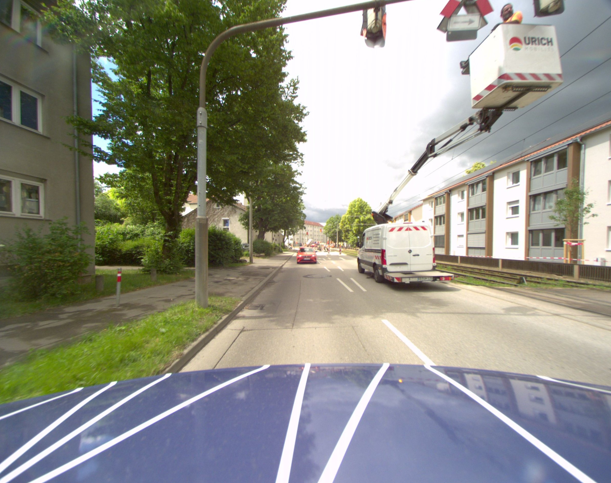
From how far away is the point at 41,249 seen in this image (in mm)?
5179

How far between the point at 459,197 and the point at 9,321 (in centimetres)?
3362

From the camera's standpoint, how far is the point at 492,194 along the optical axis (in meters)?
21.7

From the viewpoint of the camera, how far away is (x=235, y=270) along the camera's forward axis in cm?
1423

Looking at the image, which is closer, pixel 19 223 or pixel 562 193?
pixel 19 223

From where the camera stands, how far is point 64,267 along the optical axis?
5292 millimetres

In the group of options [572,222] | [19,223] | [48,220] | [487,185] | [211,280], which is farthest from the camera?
[487,185]

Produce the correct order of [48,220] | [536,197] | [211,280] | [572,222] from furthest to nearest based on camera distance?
[536,197] → [572,222] → [211,280] → [48,220]

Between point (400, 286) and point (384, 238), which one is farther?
point (384, 238)

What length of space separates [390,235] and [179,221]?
363 inches

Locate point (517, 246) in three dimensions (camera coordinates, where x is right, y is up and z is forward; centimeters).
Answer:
(1800, -45, 1946)

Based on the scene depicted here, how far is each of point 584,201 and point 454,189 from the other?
1646 cm

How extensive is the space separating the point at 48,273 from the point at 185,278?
4865 mm

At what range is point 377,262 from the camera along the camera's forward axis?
8819mm

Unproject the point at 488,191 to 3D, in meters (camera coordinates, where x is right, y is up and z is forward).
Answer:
(17.23, 4.70, 21.82)

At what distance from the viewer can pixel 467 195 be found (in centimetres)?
2568

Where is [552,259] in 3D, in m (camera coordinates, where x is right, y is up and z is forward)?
(14.21, -1.05, 13.13)

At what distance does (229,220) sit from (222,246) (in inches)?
918

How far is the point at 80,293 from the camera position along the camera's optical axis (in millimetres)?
6720

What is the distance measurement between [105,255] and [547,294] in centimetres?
2174

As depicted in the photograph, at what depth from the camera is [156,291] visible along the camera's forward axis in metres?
7.69

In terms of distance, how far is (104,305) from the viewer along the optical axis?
236 inches

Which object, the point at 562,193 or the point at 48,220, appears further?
the point at 562,193
